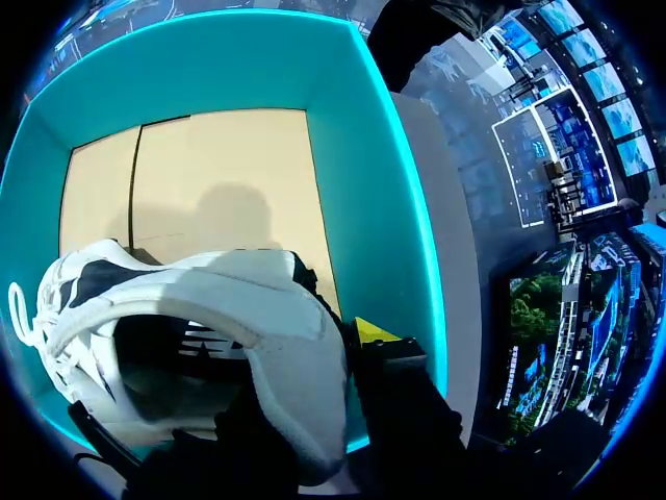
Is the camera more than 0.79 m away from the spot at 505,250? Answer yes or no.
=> Yes
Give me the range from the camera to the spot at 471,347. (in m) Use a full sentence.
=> Seen from the camera, the spot at 471,347 lies at a depth of 0.314 m.
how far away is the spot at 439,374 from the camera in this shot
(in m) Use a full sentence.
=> In camera coordinates, the spot at 439,374 has a depth of 0.102 m.
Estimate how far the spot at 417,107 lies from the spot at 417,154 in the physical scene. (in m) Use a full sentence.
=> The straight-line distance between the spot at 417,154 and the spot at 417,107 is 0.120 m.
